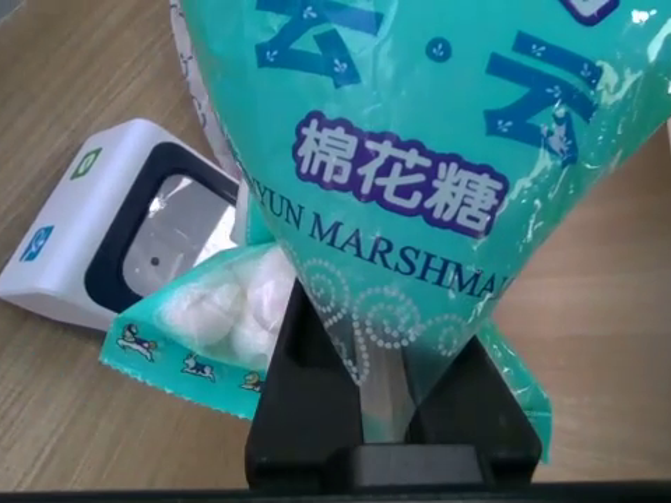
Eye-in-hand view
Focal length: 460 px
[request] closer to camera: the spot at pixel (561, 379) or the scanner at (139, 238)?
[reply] scanner at (139, 238)
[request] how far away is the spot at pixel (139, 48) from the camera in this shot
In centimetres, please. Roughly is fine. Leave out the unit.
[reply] 27
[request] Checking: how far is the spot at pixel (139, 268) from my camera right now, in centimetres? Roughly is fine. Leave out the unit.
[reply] 19
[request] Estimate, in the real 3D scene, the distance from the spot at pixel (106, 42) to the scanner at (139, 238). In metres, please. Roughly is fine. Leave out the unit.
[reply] 0.14
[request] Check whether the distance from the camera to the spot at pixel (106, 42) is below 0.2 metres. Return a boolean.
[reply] False
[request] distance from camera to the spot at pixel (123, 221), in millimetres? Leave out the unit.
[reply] 189
